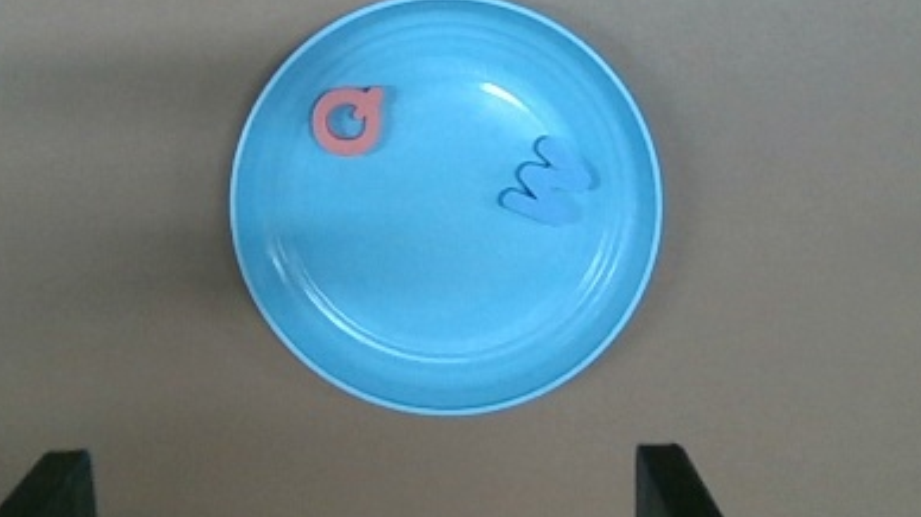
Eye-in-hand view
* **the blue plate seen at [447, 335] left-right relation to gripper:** right
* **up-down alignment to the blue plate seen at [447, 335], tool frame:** down by 74 mm
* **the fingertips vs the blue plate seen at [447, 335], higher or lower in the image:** lower
